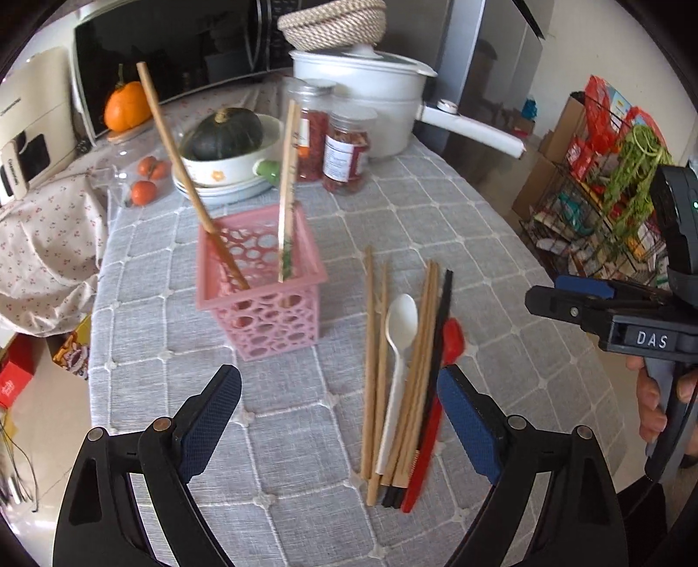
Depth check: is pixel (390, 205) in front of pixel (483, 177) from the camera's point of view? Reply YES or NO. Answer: YES.
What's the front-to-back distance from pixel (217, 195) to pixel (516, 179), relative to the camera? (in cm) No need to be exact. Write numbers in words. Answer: Ninety-six centimetres.
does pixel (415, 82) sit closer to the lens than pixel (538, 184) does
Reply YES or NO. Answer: YES.
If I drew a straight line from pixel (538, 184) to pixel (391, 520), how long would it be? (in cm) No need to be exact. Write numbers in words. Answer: One hundred eighteen centimetres.
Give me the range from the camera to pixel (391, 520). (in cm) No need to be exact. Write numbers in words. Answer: Fifteen centimetres.
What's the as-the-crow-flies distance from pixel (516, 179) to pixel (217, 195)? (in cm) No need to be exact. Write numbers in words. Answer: One hundred sixty-four centimetres.
